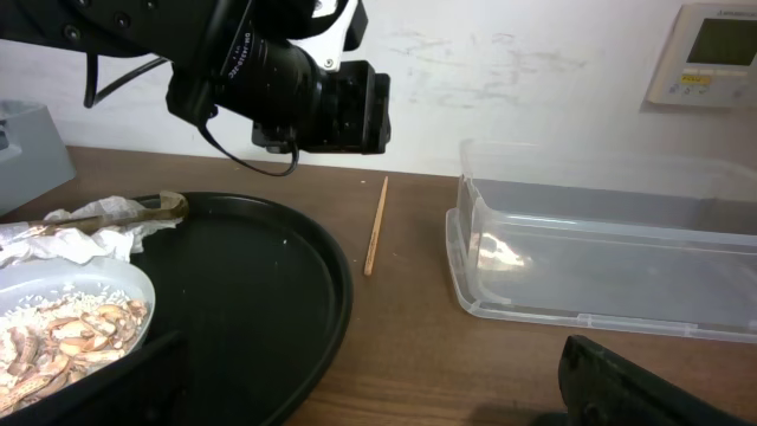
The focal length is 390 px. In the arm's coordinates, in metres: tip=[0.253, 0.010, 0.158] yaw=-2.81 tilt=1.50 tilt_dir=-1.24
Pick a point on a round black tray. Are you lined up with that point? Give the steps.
Round black tray: at (238, 297)
Where the gripper would land if lowered vertically: below the image
Gap right in the image ≈ -0.118 m
Gap up in the image ≈ 0.203 m
Image right, in the arm's axes = (cos(yaw), sin(yaw)) = (cos(-2.81), sin(-2.81)) = (-0.946, -0.326)
Image up, in the arm's axes = (-sin(yaw), cos(yaw)) = (0.326, -0.946)
Move = gap right · image right + gap up · image up = -0.118 · (-0.946, -0.326) + 0.203 · (0.326, -0.946) = (0.178, -0.154) m
Goal = tip + move = (0.253, 0.010) + (0.178, -0.154) = (0.431, -0.144) m
Distance to move = √(0.178² + (-0.154)²) = 0.235 m
Lined up (within 0.02 m)? 0.235 ≥ 0.02, so no
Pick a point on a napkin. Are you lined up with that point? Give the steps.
Napkin: at (65, 241)
Where the gripper would land if lowered vertically: below the image
Gap right in the image ≈ -0.280 m
Gap up in the image ≈ 0.223 m
Image right, in the arm's axes = (cos(yaw), sin(yaw)) = (cos(-2.81), sin(-2.81)) = (-0.946, -0.326)
Image up, in the arm's axes = (-sin(yaw), cos(yaw)) = (0.326, -0.946)
Move = gap right · image right + gap up · image up = -0.280 · (-0.946, -0.326) + 0.223 · (0.326, -0.946) = (0.338, -0.120) m
Goal = tip + move = (0.253, 0.010) + (0.338, -0.120) = (0.591, -0.110) m
Distance to move = √(0.338² + (-0.120)²) = 0.359 m
Lined up (within 0.02 m)? 0.359 ≥ 0.02, so no
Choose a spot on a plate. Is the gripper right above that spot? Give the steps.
Plate: at (47, 290)
Where the gripper would land if lowered vertically: below the image
Gap right in the image ≈ -0.269 m
Gap up in the image ≈ 0.179 m
Image right, in the arm's axes = (cos(yaw), sin(yaw)) = (cos(-2.81), sin(-2.81)) = (-0.946, -0.326)
Image up, in the arm's axes = (-sin(yaw), cos(yaw)) = (0.326, -0.946)
Move = gap right · image right + gap up · image up = -0.269 · (-0.946, -0.326) + 0.179 · (0.326, -0.946) = (0.313, -0.082) m
Goal = tip + move = (0.253, 0.010) + (0.313, -0.082) = (0.566, -0.072) m
Distance to move = √(0.313² + (-0.082)²) = 0.324 m
Lined up (within 0.02 m)? 0.324 ≥ 0.02, so no
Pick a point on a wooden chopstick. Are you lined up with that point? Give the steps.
Wooden chopstick: at (376, 225)
Where the gripper would land if lowered vertically: below the image
Gap right in the image ≈ 0.008 m
Gap up in the image ≈ 0.345 m
Image right, in the arm's axes = (cos(yaw), sin(yaw)) = (cos(-2.81), sin(-2.81)) = (-0.946, -0.326)
Image up, in the arm's axes = (-sin(yaw), cos(yaw)) = (0.326, -0.946)
Move = gap right · image right + gap up · image up = 0.008 · (-0.946, -0.326) + 0.345 · (0.326, -0.946) = (0.105, -0.329) m
Goal = tip + move = (0.253, 0.010) + (0.105, -0.329) = (0.358, -0.319) m
Distance to move = √(0.105² + (-0.329)²) = 0.345 m
Lined up (within 0.02 m)? 0.345 ≥ 0.02, so no
